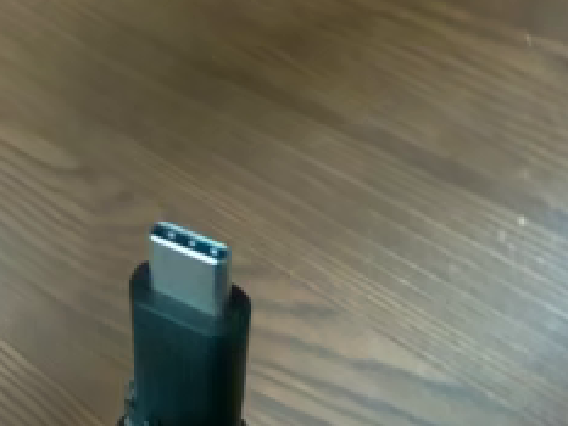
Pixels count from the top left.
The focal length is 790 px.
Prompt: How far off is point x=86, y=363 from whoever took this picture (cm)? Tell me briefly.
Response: That's 45.7 cm.

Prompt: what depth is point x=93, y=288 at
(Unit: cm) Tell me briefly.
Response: Estimated at 46.4 cm.

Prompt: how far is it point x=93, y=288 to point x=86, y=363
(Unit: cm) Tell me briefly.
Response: Around 4.4 cm, point to point.

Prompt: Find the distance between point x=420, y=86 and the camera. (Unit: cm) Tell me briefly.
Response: Its depth is about 40.8 cm.

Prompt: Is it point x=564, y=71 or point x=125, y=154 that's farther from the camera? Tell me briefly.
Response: Point x=125, y=154 is more distant.

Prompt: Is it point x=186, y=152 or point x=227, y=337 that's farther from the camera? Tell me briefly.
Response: Point x=186, y=152 sits farther back.

